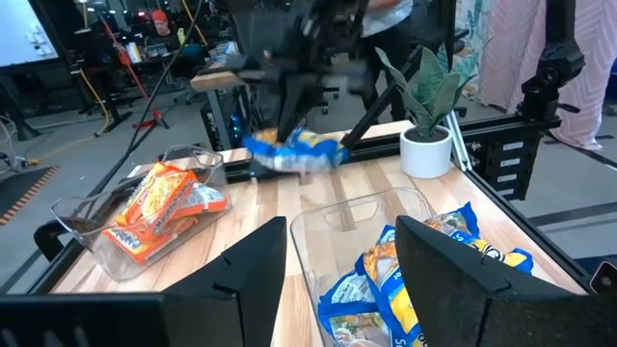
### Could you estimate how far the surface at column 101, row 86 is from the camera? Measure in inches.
It's about 150.9 in away.

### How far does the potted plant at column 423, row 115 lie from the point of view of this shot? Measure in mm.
It's about 567 mm away.

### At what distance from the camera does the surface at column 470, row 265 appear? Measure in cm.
Depth: 6.9 cm.

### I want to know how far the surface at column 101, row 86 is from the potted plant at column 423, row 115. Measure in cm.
That's roughly 442.2 cm.

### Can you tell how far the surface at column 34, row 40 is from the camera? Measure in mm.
Roughly 3992 mm.

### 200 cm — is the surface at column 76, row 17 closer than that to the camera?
No

